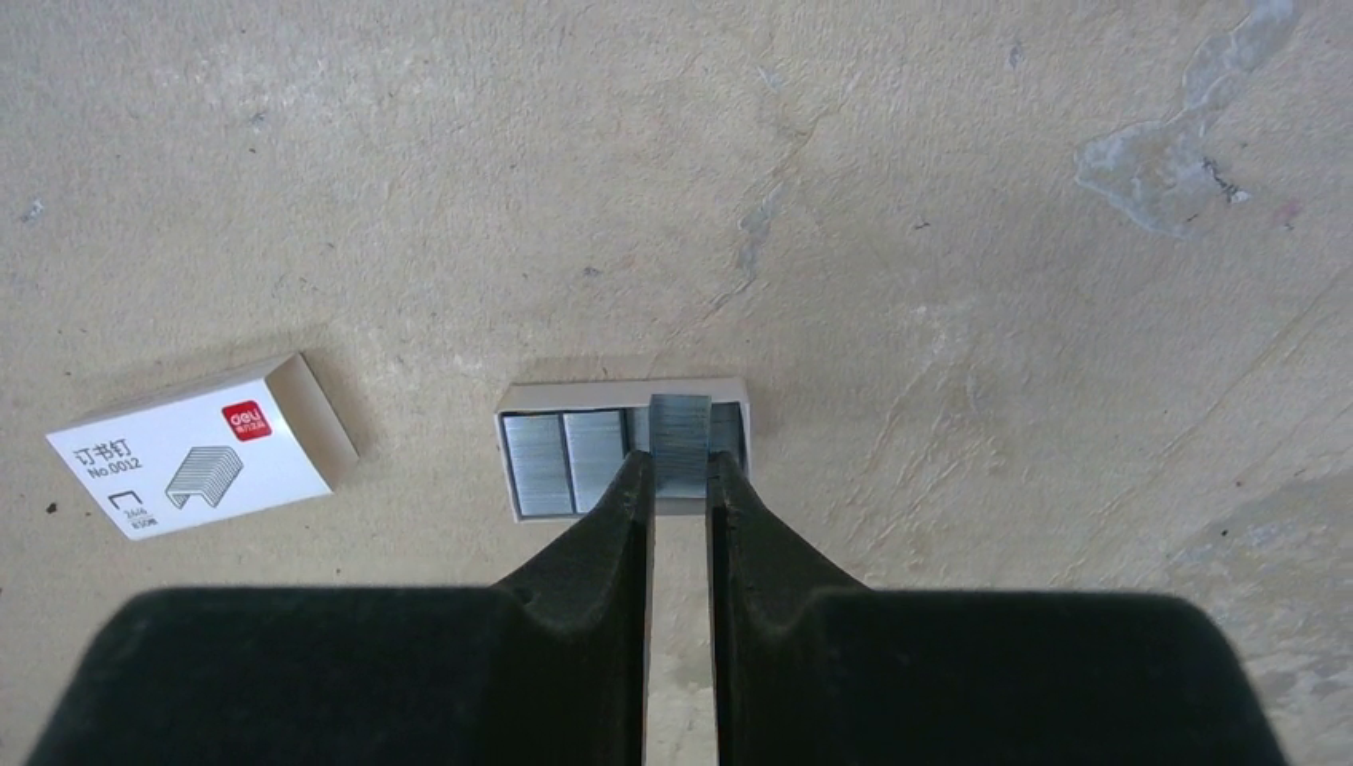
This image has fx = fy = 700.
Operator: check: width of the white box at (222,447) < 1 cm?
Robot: No
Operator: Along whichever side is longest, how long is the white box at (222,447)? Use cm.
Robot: 5.6 cm
